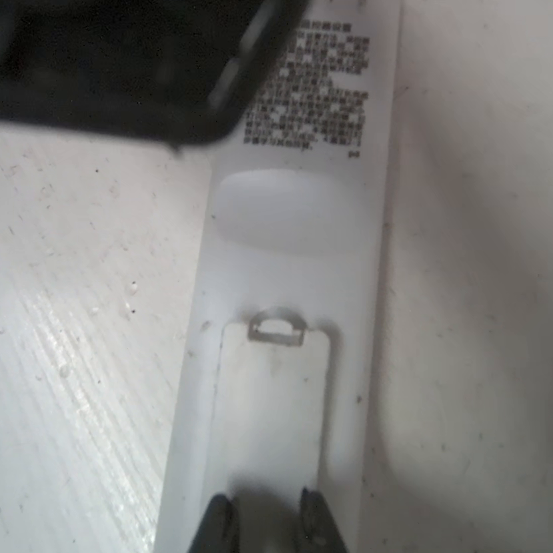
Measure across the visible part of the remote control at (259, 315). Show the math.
True size: about 4.7 cm
Edges: (192, 305), (376, 333)
Apparent size = sqrt((376 - 192)^2 + (333 - 305)^2) = 186 px
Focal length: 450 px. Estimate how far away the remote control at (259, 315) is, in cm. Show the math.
Depth = focal length * true size / apparent size = 450 * 4.7 / 186 = 11.4 cm
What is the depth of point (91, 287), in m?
0.133
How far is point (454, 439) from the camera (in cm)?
12.4
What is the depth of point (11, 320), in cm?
13.2
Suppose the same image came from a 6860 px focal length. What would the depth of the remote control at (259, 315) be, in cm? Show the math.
Depth = focal length * true size / apparent size = 6860 * 4.7 / 186 = 173.3 cm
